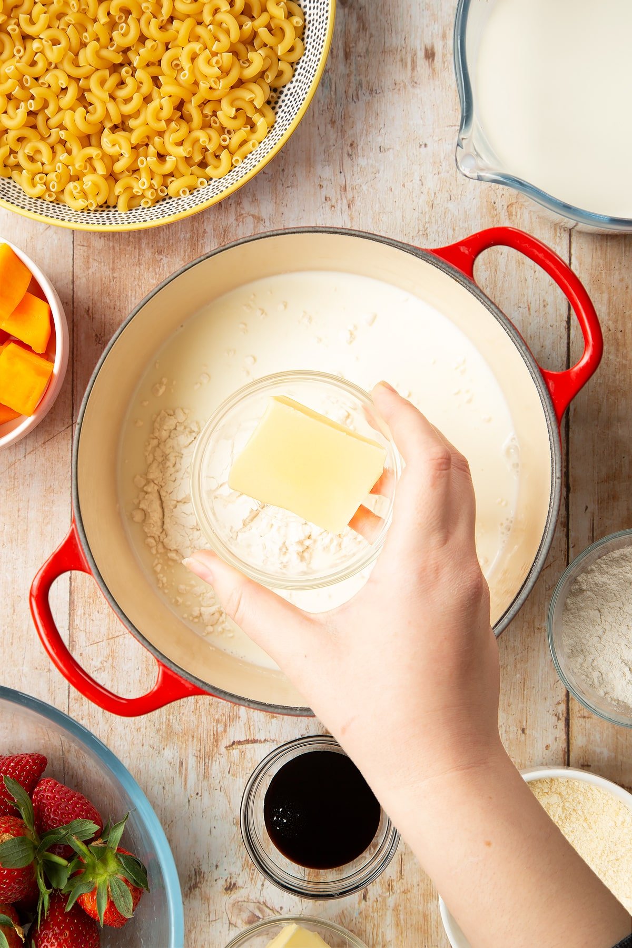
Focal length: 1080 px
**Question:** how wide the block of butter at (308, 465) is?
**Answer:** about 6.2 cm

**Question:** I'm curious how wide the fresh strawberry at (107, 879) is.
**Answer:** about 3.8 cm

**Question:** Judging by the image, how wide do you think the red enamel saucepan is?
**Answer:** about 24.0 cm

